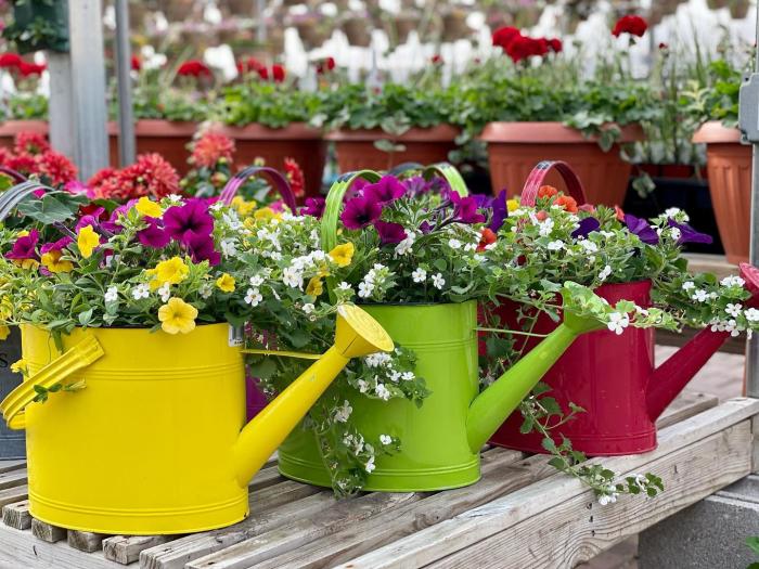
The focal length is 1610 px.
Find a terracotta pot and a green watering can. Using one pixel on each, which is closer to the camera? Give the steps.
Terracotta pot: pixel (556, 146), depth ≈ 297.9 cm
Green watering can: pixel (448, 380), depth ≈ 178.0 cm
Depths: 178.0 < 297.9
Closer: green watering can
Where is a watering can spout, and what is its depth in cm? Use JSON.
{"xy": [306, 391], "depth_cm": 165.4}
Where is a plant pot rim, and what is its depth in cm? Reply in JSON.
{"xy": [548, 133], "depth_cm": 295.0}
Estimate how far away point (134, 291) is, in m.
1.600
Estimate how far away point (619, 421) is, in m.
1.930
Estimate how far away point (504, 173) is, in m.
3.009
